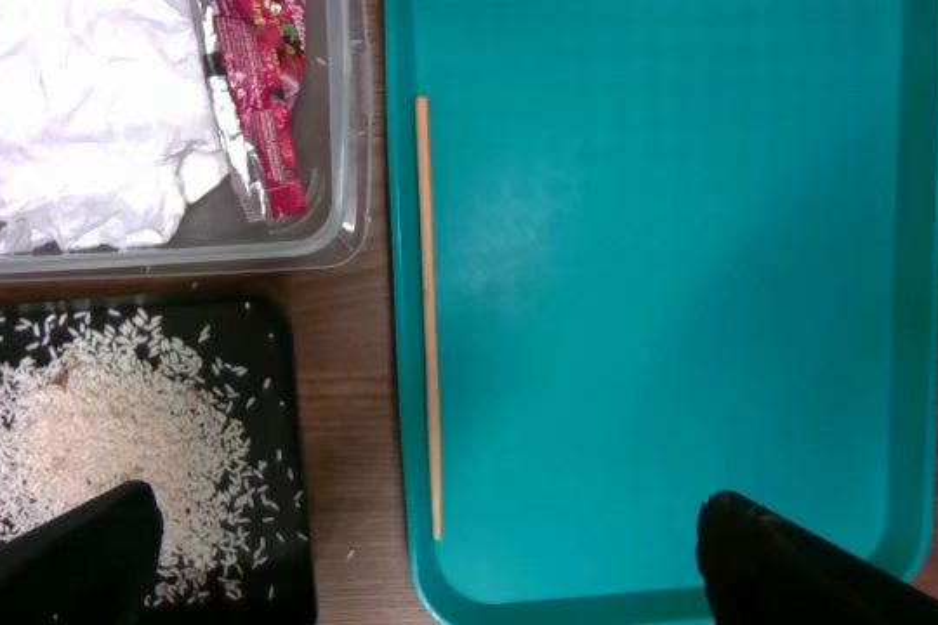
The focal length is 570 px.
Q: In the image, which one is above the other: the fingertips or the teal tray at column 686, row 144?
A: The teal tray at column 686, row 144.
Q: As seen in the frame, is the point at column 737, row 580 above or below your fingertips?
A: Below.
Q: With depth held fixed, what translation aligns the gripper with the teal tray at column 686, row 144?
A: 14.0cm right; 2.0cm up.
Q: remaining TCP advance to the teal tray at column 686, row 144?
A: 24.9cm.
